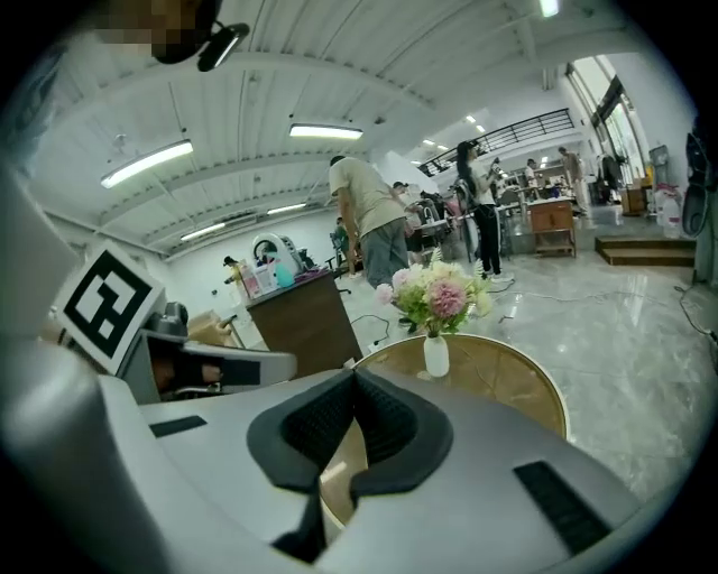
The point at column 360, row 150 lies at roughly 3150 mm from the camera.
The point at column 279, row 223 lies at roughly 4473 mm from the camera.
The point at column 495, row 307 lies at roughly 1177 mm from the camera.
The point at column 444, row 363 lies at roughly 381 mm from the camera.
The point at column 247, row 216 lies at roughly 3868 mm from the camera.
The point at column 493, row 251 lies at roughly 1516 mm from the camera.
